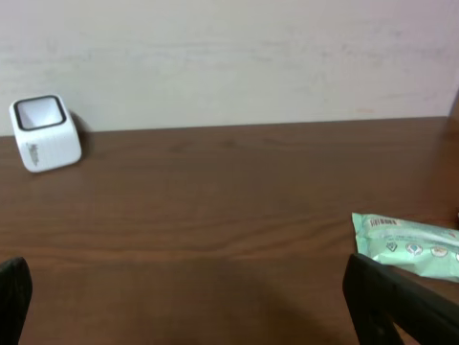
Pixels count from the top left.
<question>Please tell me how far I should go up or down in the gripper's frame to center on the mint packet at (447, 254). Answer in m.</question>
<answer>It's 0.116 m down.</answer>
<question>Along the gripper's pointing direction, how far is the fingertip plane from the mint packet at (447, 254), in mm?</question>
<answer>156 mm more.</answer>
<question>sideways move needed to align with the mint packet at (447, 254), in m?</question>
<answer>Should be 0.242 m to the right.</answer>
